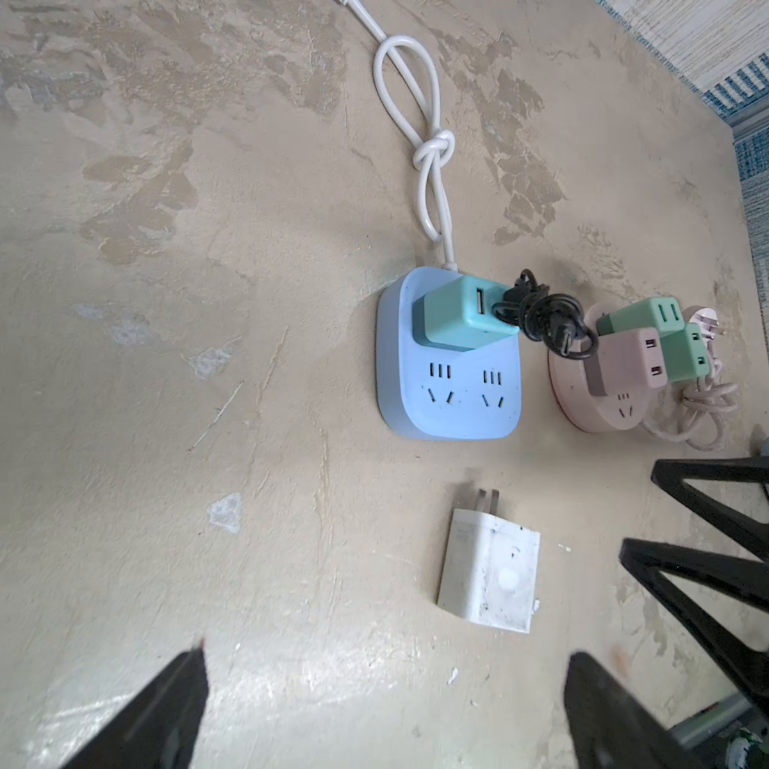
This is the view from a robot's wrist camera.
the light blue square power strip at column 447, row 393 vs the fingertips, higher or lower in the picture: higher
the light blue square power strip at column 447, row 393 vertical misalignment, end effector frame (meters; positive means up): -0.04
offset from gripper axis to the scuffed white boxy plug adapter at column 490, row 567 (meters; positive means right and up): [0.06, -0.12]
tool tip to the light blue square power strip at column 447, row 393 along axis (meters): 0.16
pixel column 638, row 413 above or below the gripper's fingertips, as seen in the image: above
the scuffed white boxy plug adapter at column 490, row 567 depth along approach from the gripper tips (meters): 0.11
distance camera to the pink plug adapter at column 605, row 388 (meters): 0.35
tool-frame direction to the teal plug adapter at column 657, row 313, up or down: down
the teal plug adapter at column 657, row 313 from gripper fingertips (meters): 0.33
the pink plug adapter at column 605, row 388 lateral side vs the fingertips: right
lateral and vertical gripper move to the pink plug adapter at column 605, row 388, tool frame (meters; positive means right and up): [0.18, -0.08]
